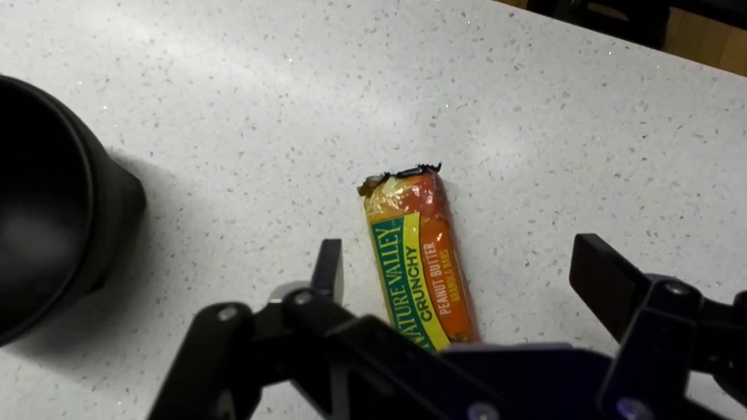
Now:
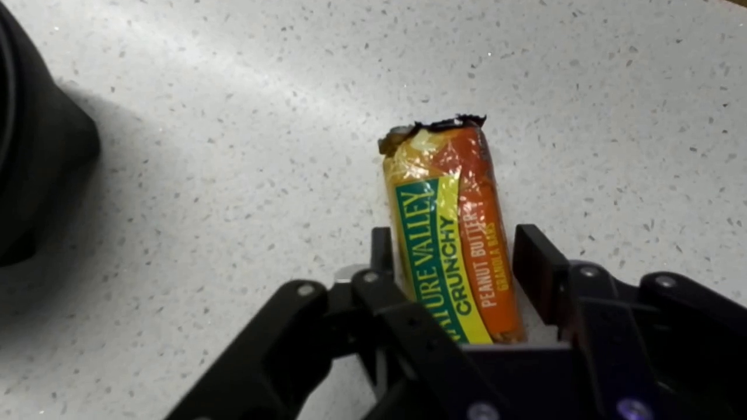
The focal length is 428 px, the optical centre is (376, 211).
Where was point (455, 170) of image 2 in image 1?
[417, 209]
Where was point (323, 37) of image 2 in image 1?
[312, 100]
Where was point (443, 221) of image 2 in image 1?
[408, 250]
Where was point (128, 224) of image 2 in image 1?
[171, 259]
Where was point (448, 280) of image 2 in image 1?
[414, 295]
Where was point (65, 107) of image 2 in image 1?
[120, 176]
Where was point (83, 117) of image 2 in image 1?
[131, 179]
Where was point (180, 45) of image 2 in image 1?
[200, 114]
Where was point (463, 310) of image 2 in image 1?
[426, 317]
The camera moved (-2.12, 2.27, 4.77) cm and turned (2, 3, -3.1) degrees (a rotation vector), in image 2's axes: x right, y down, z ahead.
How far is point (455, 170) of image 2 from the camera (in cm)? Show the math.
In image 1: (417, 209)
Lens distortion: small
With the camera's turn undone = (417, 209) rotated by (-2, -3, 3.1) degrees = (394, 226)
Disparity in x = 394 - 455 = -61 px
Pixels from centre = 394 - 376 = 18 px
Depth = (focal length × move right - pixels from centre × move ahead) / disparity = (428 × (-2.12) - 18 × 4.77) / (-61) = (-907.36 - 85.86) / (-61) = -993.22 / (-61) = 16.3 cm
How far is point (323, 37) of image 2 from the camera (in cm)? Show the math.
In image 1: (312, 100)
Lens distortion: small
With the camera's turn undone = (312, 100) rotated by (-2, -3, 3.1) degrees = (295, 111)
Disparity in y = 111 - 37 = 74 px
Pixels from centre = 111 - 211 = -100 px
Depth = (focal length × move down - pixels from centre × move ahead) / disparity = (428 × 2.27 - (-100) × 4.77) / 74 = (971.56 - (-477)) / 74 = 1448.56 / 74 = 19.6 cm
